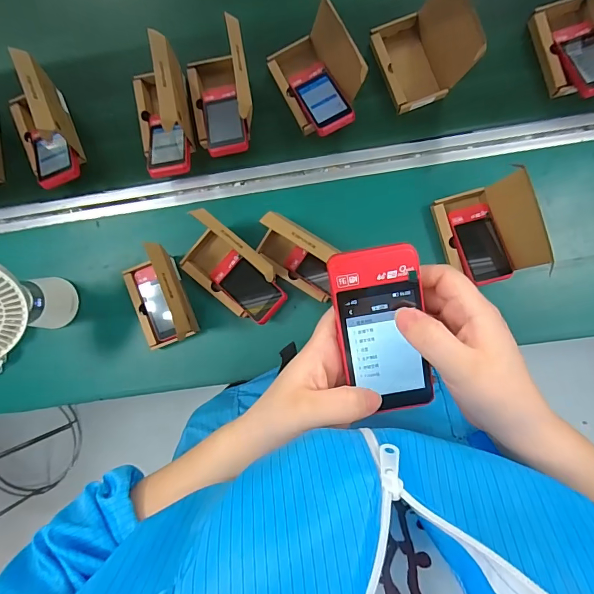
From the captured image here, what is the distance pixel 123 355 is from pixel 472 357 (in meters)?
0.60

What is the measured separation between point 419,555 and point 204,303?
522 millimetres

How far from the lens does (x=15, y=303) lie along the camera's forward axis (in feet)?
1.68

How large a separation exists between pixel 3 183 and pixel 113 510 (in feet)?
2.20

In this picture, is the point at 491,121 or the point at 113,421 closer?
the point at 491,121

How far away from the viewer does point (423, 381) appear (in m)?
0.29

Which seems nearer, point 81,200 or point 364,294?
point 364,294

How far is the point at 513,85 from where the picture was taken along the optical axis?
692mm

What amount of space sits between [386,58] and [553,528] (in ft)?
2.29

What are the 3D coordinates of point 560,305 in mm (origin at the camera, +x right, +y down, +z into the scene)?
(409, 13, 622)

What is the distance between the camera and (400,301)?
28.3 cm

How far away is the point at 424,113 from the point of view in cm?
68.0

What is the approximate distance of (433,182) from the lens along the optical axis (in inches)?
26.51

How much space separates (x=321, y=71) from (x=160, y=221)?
14.66 inches

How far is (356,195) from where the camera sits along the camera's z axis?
0.68 m

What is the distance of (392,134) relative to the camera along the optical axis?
684 millimetres

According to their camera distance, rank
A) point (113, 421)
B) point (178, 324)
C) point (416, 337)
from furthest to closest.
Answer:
point (113, 421), point (178, 324), point (416, 337)

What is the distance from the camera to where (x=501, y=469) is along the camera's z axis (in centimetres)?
23.9

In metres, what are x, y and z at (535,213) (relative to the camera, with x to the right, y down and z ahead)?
(0.317, -0.111, 0.531)

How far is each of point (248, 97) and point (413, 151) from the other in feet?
0.95

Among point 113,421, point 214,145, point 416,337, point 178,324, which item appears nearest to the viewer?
point 416,337

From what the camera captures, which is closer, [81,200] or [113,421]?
[81,200]

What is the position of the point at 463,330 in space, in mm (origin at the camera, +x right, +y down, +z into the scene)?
(111, 22, 268)
